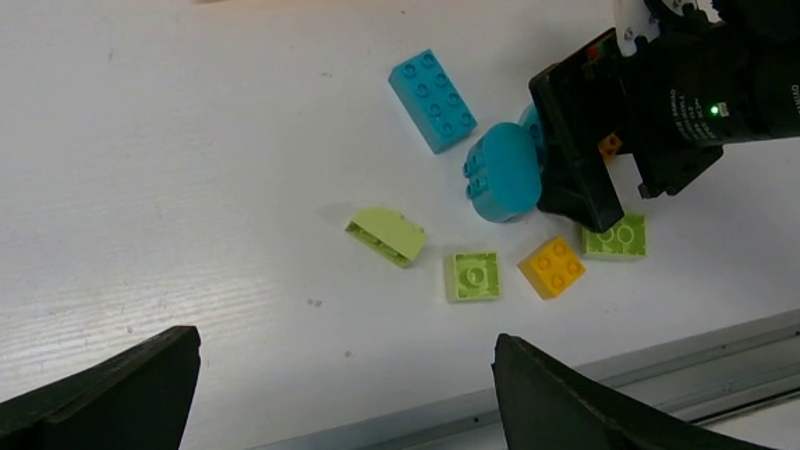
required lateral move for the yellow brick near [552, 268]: right
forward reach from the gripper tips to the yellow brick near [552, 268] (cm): 16.7
